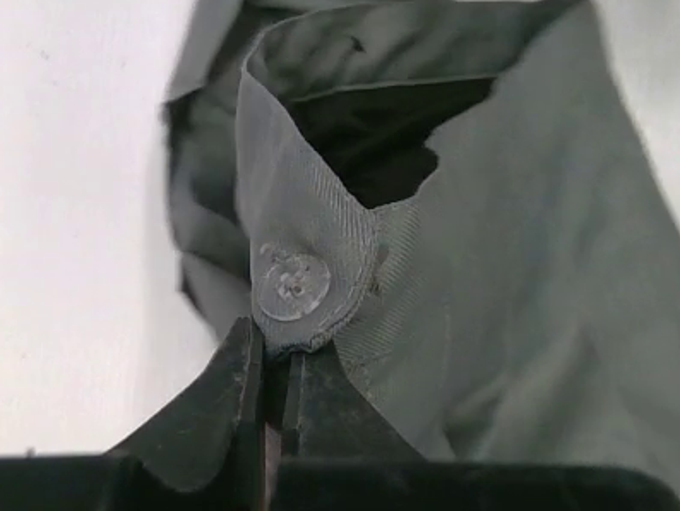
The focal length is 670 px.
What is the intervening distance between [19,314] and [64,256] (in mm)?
45

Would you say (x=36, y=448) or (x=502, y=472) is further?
(x=36, y=448)

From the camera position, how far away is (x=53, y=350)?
393 mm

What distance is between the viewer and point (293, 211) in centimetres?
13.8

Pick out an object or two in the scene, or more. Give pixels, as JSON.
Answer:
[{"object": "clear button", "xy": [293, 282]}]

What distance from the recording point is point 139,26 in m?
0.403

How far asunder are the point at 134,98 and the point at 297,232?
11.92 inches

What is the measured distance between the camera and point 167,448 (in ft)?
0.256

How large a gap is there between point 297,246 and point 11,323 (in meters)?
0.326

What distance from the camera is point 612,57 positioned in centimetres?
39.0

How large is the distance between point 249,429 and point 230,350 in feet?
0.117

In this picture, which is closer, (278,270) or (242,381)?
(242,381)

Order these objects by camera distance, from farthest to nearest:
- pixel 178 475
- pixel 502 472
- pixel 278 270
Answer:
pixel 278 270, pixel 178 475, pixel 502 472

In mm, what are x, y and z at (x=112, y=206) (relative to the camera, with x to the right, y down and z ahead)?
(-137, -29, 397)

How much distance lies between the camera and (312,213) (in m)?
0.136

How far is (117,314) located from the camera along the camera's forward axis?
39.3 cm

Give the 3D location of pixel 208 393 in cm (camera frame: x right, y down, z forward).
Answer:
(-2.0, 2.1, 9.9)

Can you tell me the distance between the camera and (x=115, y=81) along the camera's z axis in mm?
402
